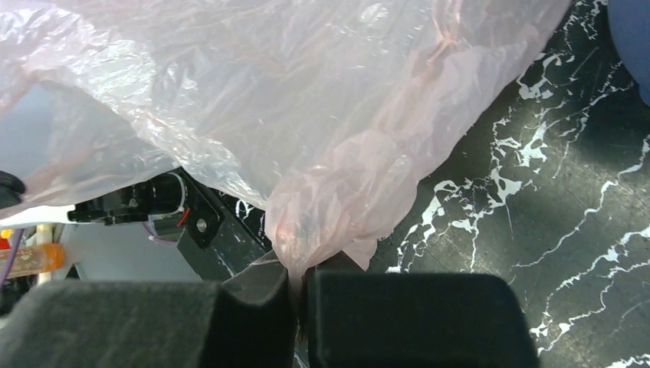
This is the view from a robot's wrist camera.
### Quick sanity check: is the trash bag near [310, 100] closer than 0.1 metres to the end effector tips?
Yes

